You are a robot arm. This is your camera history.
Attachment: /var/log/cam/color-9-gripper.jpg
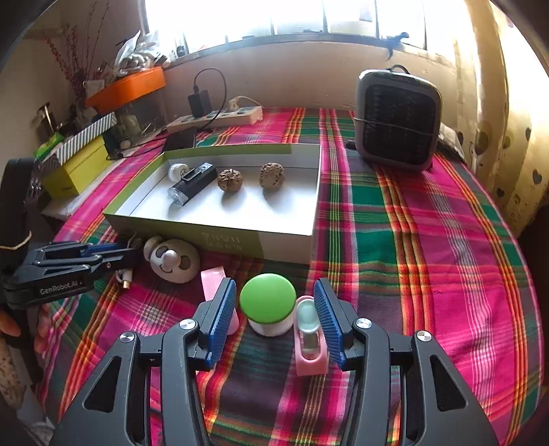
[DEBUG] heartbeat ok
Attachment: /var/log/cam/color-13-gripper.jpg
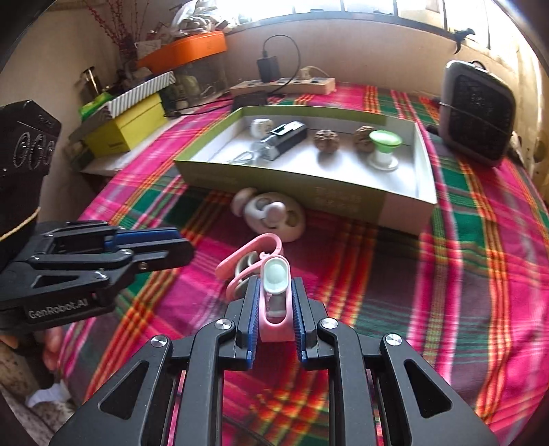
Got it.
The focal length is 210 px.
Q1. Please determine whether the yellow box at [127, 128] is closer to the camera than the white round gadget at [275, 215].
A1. No

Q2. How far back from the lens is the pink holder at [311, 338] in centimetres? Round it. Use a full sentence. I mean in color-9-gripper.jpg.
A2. Looking through the camera, the pink holder at [311, 338] is about 11 centimetres away.

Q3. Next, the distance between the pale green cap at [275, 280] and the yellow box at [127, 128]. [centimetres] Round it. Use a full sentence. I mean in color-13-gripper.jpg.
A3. The estimated distance from the yellow box at [127, 128] to the pale green cap at [275, 280] is 49 centimetres.

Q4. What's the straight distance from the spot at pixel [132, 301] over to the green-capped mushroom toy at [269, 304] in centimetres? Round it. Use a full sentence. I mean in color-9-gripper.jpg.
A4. A string stretched from the spot at pixel [132, 301] to the green-capped mushroom toy at [269, 304] would measure 13 centimetres.

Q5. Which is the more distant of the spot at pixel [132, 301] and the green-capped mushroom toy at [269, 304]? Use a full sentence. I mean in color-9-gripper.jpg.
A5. Of the spot at pixel [132, 301] and the green-capped mushroom toy at [269, 304], the more remote from the camera is the spot at pixel [132, 301].

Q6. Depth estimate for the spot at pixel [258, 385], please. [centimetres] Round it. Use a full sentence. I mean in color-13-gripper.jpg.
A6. The z-distance from the camera to the spot at pixel [258, 385] is 10 centimetres.

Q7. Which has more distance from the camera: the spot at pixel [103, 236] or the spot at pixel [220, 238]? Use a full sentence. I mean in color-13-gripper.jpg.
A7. When the spot at pixel [220, 238] and the spot at pixel [103, 236] are compared by camera distance, the farther is the spot at pixel [220, 238].

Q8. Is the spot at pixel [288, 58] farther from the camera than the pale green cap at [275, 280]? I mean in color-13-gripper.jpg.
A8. Yes

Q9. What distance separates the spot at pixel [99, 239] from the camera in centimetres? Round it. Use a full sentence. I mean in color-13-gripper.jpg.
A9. In camera coordinates, the spot at pixel [99, 239] has a depth of 11 centimetres.

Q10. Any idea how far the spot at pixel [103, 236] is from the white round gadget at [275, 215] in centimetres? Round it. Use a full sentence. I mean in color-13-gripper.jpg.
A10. The estimated distance from the white round gadget at [275, 215] to the spot at pixel [103, 236] is 13 centimetres.

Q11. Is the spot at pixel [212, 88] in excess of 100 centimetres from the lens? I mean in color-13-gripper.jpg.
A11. No

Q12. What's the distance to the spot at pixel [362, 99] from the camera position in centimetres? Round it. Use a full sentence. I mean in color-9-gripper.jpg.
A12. The spot at pixel [362, 99] is at a depth of 21 centimetres.

